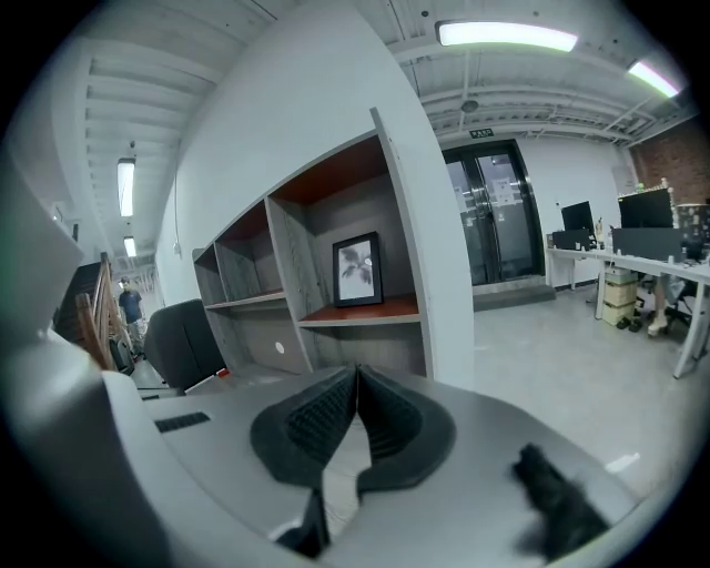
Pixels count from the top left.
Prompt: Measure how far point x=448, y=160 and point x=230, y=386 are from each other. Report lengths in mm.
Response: 3373 mm

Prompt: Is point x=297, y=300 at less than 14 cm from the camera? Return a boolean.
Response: False

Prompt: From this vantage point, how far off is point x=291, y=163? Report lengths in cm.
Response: 40.7 cm

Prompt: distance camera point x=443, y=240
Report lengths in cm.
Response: 30.6 cm

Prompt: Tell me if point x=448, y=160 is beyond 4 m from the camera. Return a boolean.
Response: False

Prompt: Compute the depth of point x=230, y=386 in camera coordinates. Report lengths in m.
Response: 0.530 m

